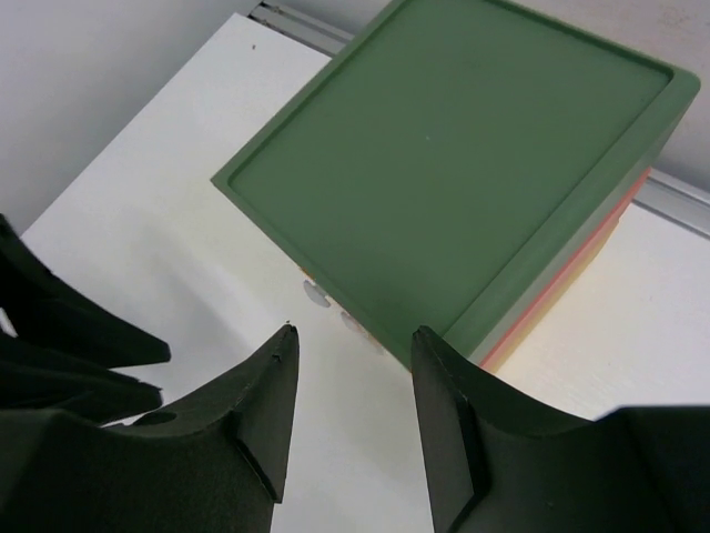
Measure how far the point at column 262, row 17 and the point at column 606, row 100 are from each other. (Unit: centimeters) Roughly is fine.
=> 63 cm.
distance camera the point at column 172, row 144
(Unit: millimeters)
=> 611 mm.
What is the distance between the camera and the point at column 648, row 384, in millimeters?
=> 360 mm.
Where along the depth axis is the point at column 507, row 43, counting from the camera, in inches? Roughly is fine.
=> 10 in.
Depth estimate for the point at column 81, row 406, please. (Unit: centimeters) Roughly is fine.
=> 22 cm.
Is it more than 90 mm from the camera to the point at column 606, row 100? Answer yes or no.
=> Yes.
